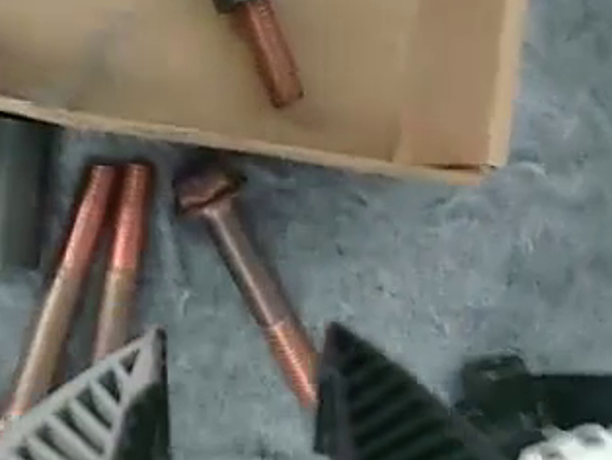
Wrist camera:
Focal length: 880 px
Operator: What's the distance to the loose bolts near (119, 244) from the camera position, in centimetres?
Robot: around 22.2 cm
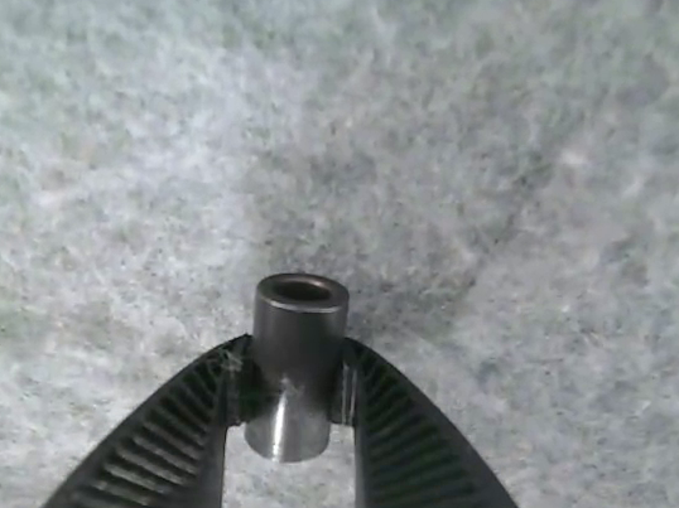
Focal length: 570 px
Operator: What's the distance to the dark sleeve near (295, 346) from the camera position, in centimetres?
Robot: around 10.8 cm
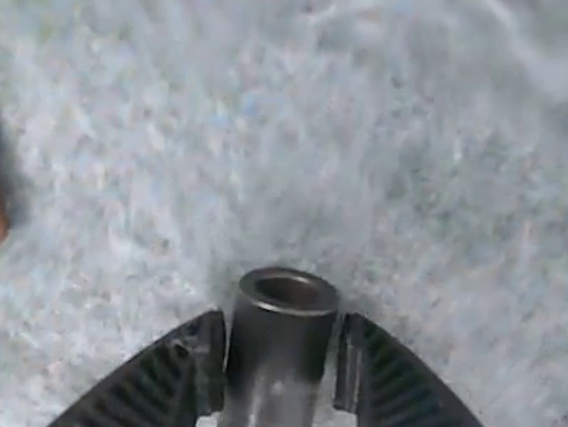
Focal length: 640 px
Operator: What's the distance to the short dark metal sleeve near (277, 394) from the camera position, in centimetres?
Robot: around 11.3 cm
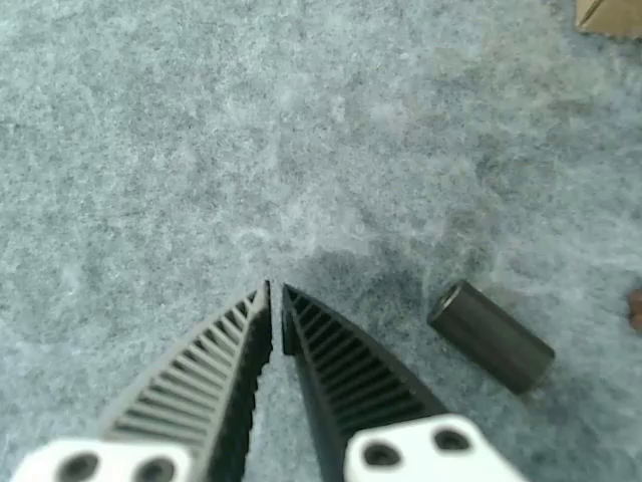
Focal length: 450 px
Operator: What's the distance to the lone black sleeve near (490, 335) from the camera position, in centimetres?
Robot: around 12.5 cm
